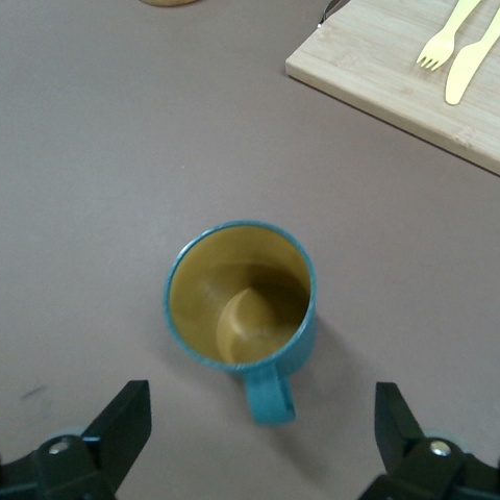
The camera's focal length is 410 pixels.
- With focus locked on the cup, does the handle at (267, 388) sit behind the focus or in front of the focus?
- in front of the focus
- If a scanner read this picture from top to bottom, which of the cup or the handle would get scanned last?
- the handle
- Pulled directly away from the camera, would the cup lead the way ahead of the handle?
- yes
